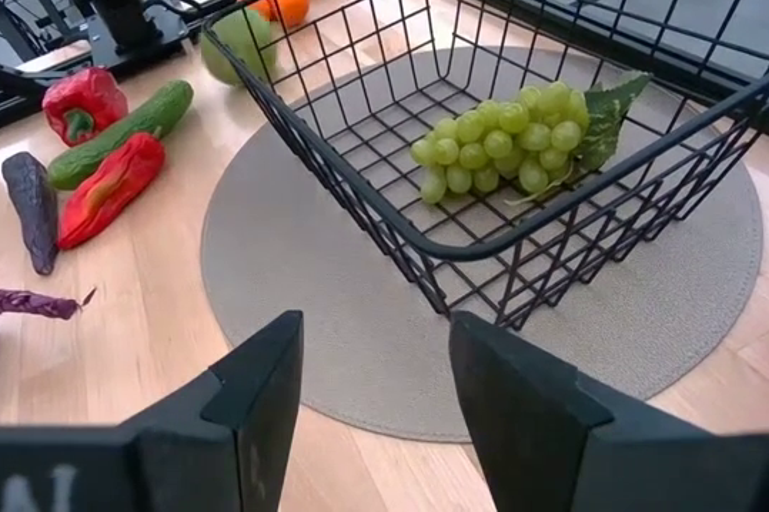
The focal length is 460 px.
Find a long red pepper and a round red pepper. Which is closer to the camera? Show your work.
Long red pepper: at (130, 167), depth ≈ 39.9 cm
Round red pepper: at (86, 104), depth ≈ 44.9 cm
Comparison: 39.9 < 44.9
Closer: long red pepper
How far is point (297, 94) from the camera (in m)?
0.459
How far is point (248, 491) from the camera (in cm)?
6.5
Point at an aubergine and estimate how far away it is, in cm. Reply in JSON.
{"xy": [32, 193], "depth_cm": 40.4}
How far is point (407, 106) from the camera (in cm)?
40.8
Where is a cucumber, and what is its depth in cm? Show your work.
Position in the image: (159, 113)
Edge pixels: (53, 184), (192, 92)
Span in the image = √((192 − 53)² + (184 − 92)²) = 167 px
Actual span ≈ 15.9 cm
Depth = focal length × actual span ÷ span in the image = 460 × 15.9 ÷ 167 = 43.8 cm
